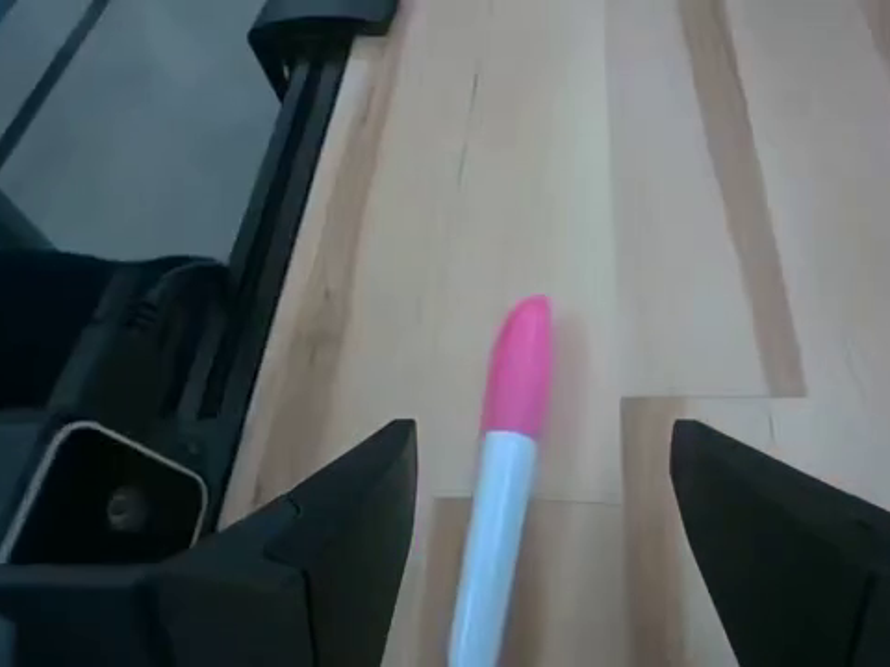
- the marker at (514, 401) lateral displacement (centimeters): left 0.4
